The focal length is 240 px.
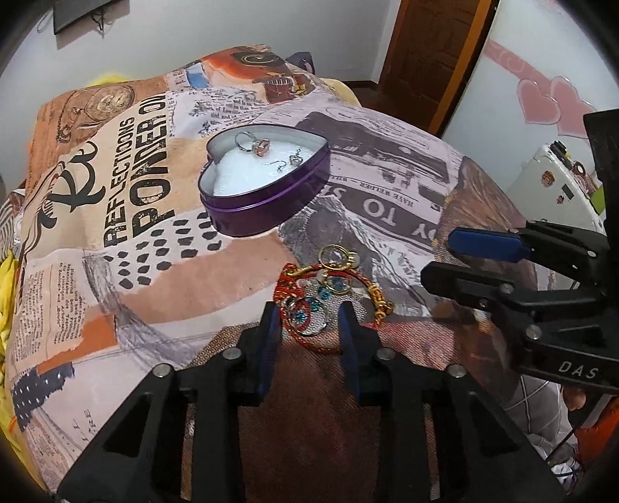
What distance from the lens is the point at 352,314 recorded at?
0.109m

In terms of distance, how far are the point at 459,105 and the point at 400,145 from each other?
1.050m

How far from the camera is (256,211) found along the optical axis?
0.144 meters

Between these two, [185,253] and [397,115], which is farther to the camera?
[397,115]

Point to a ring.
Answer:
(257, 145)

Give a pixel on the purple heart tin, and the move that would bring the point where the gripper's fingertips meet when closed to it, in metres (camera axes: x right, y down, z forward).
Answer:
(267, 185), offset (-0.025, -0.072, 0.005)

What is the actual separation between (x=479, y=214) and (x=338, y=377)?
0.617ft

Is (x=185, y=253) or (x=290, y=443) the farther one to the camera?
(x=185, y=253)

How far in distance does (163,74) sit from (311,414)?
0.877 m

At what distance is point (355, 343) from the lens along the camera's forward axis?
0.087m

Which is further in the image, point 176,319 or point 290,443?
point 176,319

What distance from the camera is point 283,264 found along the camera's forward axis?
147 millimetres

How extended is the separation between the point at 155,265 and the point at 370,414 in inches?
6.25

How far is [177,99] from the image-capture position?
0.830 ft

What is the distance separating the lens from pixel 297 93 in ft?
1.144

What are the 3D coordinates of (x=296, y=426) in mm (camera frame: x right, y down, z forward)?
(-7, 84, 90)

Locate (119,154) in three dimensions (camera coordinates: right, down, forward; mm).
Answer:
(-222, -111, 193)

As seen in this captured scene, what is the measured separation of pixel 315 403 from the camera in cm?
9.8

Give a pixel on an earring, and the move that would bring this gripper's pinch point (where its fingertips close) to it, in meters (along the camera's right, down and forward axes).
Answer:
(288, 161), offset (-0.016, -0.099, 0.037)

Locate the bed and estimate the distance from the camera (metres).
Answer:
[115, 278], 0.122 metres

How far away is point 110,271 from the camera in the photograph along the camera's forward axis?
126 mm

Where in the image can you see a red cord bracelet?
(288, 278)
